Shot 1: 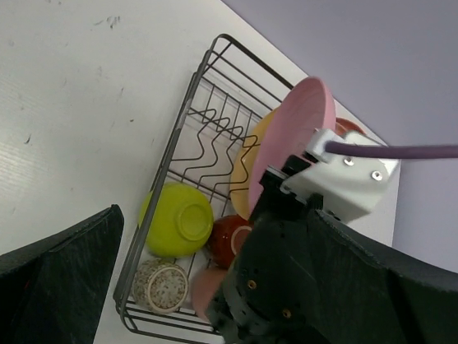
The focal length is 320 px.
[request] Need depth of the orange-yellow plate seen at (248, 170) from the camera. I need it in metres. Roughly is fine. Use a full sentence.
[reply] The camera sees the orange-yellow plate seen at (248, 170) at a depth of 0.50 m.
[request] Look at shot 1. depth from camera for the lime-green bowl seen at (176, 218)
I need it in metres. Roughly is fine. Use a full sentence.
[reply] Looking through the camera, the lime-green bowl seen at (176, 218) is about 0.42 m away.
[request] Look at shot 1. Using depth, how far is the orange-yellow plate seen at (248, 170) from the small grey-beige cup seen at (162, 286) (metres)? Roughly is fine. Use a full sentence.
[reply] The Euclidean distance from the orange-yellow plate seen at (248, 170) to the small grey-beige cup seen at (162, 286) measures 0.21 m.
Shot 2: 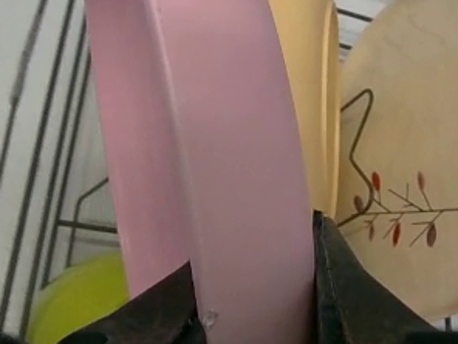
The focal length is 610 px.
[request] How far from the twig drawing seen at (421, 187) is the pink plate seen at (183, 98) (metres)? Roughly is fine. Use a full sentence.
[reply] The pink plate seen at (183, 98) and the twig drawing seen at (421, 187) sit about 0.27 m from each other.
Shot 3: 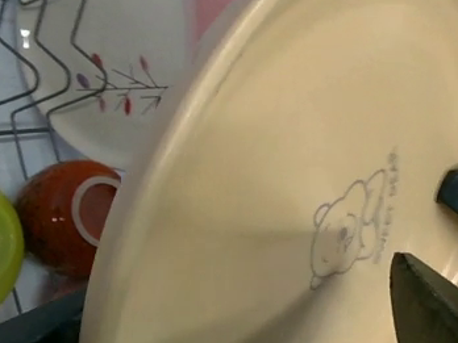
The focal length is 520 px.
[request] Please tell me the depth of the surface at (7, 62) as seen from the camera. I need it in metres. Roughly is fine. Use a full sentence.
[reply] The photo places the surface at (7, 62) at a depth of 0.42 m.
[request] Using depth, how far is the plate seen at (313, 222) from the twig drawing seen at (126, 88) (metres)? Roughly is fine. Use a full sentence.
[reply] The vector from the plate seen at (313, 222) to the twig drawing seen at (126, 88) has a length of 0.28 m.
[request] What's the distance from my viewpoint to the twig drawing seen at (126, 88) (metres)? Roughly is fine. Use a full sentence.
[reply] The distance between the lens and the twig drawing seen at (126, 88) is 0.39 m.
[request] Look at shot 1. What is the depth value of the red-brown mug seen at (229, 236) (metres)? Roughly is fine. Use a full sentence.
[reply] The estimated depth of the red-brown mug seen at (229, 236) from the camera is 0.47 m.
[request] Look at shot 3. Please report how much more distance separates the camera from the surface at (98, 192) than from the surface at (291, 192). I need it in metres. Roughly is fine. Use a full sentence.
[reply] From the camera, the surface at (98, 192) is more distant than the surface at (291, 192) by 0.23 m.
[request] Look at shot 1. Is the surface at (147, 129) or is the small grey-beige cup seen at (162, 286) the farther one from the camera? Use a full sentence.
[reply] When the surface at (147, 129) and the small grey-beige cup seen at (162, 286) are compared by camera distance, the farther is the surface at (147, 129).
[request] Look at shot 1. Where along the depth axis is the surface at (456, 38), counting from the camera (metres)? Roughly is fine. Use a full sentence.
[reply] As far as I can tell, the surface at (456, 38) is 0.55 m from the camera.
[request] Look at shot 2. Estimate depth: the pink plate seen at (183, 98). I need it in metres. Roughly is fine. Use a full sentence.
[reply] The camera's distance to the pink plate seen at (183, 98) comes out to 0.09 m.
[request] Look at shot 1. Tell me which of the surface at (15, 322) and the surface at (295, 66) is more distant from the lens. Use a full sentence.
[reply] Between the surface at (15, 322) and the surface at (295, 66), the more distant from the lens is the surface at (295, 66).
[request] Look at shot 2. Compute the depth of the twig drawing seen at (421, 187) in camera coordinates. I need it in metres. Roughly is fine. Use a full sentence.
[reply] The range from the camera to the twig drawing seen at (421, 187) is 0.33 m.
